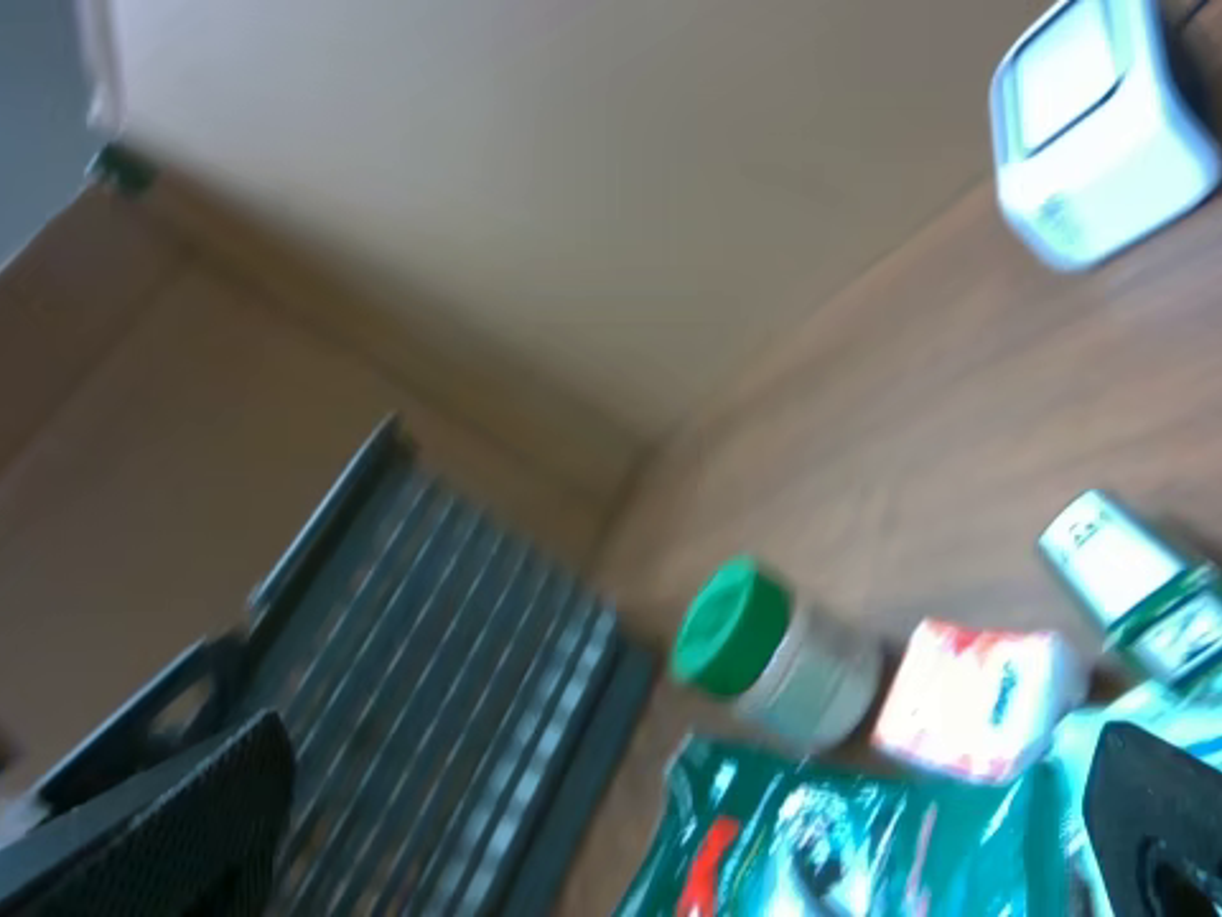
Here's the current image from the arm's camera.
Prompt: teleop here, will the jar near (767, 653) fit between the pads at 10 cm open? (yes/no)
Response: yes

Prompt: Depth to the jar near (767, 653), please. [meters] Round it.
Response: 0.37

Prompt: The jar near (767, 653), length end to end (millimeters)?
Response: 99

